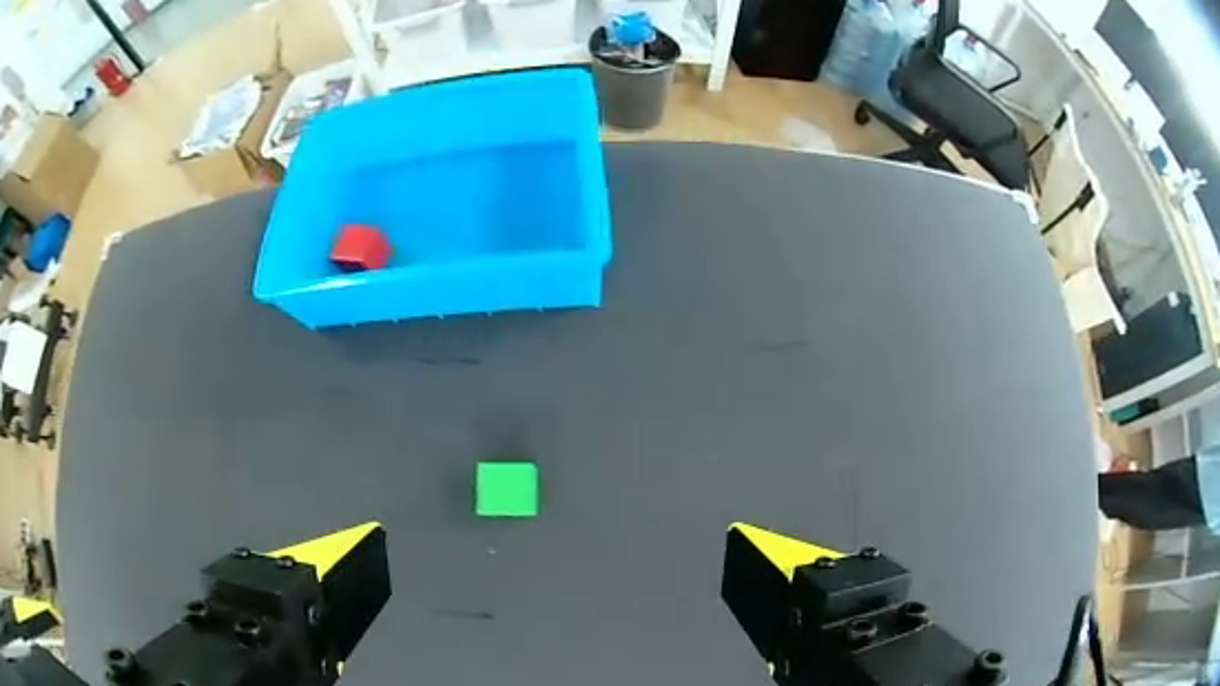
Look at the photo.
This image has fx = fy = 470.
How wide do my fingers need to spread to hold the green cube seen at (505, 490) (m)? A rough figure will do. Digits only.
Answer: 0.03
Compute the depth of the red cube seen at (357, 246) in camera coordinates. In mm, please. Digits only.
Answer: 293
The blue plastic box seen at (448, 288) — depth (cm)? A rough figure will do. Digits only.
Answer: 27
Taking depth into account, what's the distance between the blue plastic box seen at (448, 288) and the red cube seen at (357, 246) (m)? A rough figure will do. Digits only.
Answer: 0.09
